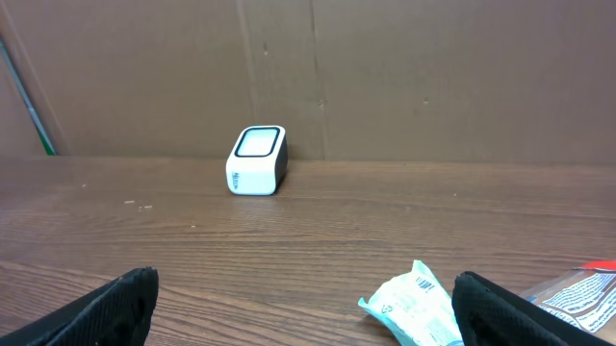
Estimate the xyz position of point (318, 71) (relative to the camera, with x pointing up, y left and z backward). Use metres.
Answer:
(0.194, -0.025, -0.605)

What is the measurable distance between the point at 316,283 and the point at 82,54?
0.808 meters

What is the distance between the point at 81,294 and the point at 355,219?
0.356 m

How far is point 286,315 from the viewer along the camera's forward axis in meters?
0.310

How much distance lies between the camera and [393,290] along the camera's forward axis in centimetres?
28.5

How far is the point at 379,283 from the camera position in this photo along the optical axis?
335 millimetres

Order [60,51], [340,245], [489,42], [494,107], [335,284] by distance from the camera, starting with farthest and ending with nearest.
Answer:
1. [60,51]
2. [494,107]
3. [489,42]
4. [340,245]
5. [335,284]

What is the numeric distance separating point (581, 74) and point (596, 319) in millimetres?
432

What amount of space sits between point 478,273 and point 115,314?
0.354 metres

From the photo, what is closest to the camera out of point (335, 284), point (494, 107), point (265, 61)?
point (335, 284)

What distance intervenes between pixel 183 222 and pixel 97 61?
21.16 inches

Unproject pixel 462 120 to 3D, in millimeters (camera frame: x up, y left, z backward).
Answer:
(93, -286, -566)

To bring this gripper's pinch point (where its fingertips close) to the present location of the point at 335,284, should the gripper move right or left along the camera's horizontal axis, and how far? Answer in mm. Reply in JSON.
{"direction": "right", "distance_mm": 33}

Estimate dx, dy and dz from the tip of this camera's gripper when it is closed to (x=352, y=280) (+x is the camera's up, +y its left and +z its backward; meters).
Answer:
(-0.085, -0.053, -0.249)

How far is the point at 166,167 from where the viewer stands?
0.715m

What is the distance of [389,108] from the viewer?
0.595m

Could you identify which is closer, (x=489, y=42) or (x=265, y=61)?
(x=489, y=42)

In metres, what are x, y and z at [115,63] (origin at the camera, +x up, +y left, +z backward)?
(0.258, 0.455, -0.741)

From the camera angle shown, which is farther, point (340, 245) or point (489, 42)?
point (489, 42)

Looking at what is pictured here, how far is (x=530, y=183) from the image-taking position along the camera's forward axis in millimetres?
494

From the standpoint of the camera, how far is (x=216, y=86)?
2.247 feet

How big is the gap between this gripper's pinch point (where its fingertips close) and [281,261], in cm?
29.9

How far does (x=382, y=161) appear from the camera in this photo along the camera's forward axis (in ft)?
2.054

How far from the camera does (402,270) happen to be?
0.348 m

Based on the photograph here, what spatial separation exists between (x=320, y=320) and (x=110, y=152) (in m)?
0.830

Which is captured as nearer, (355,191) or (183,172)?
(355,191)

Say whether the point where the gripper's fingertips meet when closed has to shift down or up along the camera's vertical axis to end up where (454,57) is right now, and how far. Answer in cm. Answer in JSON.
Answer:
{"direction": "up", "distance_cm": 22.9}
